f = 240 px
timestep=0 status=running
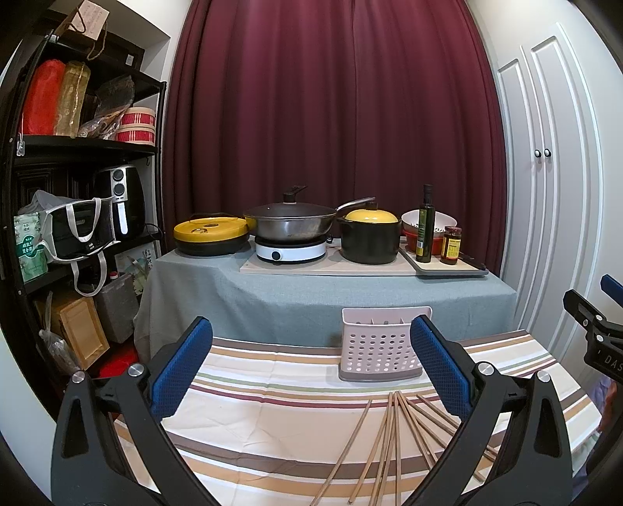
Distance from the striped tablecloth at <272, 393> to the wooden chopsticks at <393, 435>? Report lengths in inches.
9.6

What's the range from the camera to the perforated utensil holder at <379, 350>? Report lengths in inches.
16.4

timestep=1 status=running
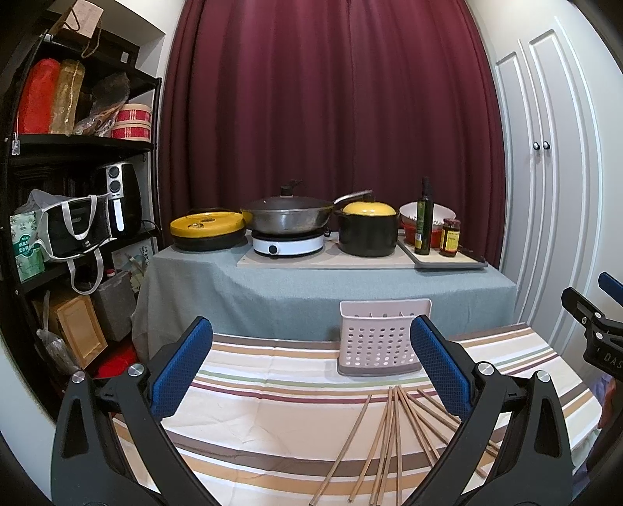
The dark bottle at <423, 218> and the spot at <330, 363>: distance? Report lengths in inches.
21.5

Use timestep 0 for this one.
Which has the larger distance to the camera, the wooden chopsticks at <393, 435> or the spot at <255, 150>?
spot at <255, 150>

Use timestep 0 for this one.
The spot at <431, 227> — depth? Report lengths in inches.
29.1

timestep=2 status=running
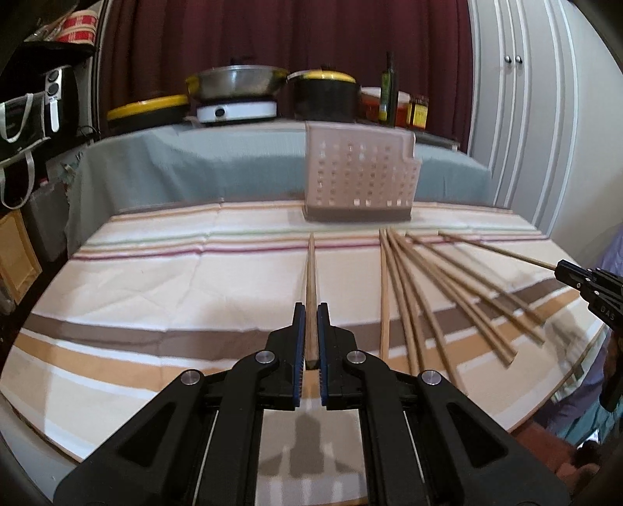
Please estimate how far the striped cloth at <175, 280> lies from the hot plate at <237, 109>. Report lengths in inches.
20.3

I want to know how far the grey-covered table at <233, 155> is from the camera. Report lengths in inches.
19.9

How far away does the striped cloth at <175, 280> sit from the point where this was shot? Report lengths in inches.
9.2

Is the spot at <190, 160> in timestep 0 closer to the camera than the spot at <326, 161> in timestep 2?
no

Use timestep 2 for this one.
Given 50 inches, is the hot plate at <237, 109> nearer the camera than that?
yes

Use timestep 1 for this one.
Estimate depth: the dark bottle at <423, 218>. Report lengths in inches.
28.9

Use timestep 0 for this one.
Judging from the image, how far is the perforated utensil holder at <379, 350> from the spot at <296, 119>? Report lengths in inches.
41.5

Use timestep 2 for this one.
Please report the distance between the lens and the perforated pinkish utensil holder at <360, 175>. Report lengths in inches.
13.2

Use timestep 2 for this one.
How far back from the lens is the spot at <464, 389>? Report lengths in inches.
5.3

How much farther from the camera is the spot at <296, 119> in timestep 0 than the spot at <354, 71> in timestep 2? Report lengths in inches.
7.7

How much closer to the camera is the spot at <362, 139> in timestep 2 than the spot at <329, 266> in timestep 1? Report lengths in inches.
17.3

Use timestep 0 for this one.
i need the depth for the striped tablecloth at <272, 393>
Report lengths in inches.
16.1

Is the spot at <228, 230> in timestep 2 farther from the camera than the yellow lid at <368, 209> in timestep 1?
no

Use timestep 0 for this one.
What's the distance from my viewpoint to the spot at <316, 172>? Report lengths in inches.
43.8

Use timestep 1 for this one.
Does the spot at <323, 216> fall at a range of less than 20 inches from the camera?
no

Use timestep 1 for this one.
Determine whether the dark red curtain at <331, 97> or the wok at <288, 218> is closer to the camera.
wok

